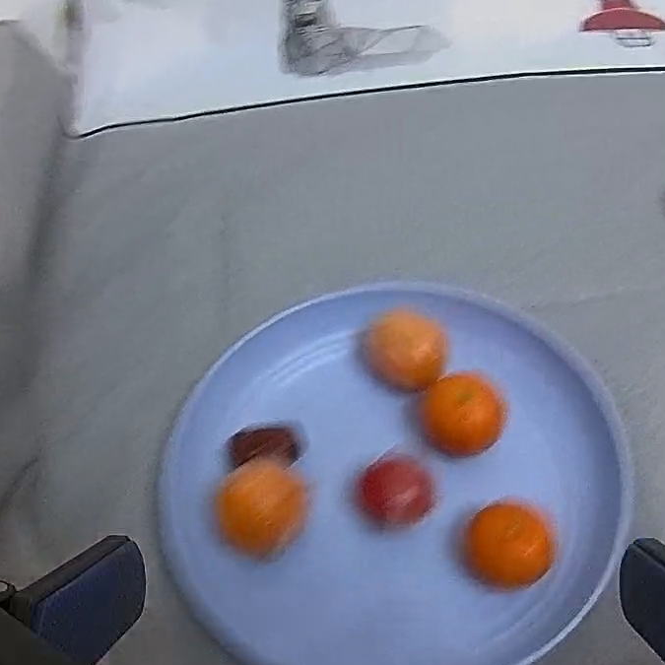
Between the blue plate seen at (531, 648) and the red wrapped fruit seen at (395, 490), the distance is 8.4cm.
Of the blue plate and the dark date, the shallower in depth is the blue plate.
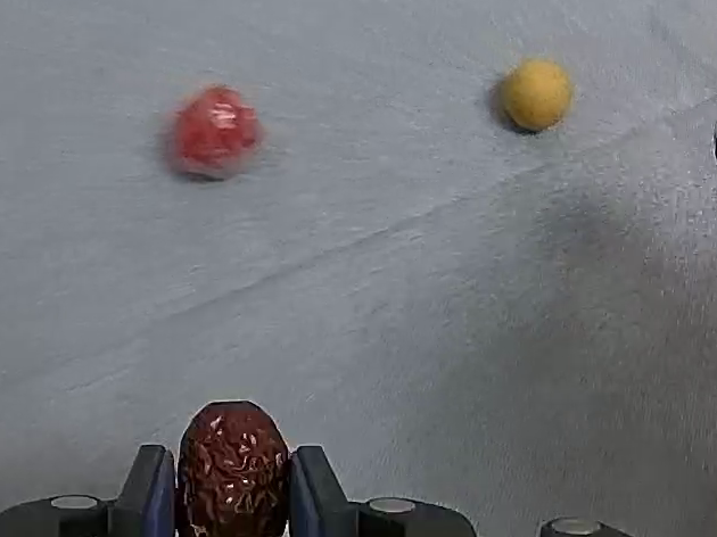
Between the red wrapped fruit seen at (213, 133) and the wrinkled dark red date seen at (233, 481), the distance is 16.9cm.
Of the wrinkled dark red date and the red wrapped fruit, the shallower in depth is the wrinkled dark red date.
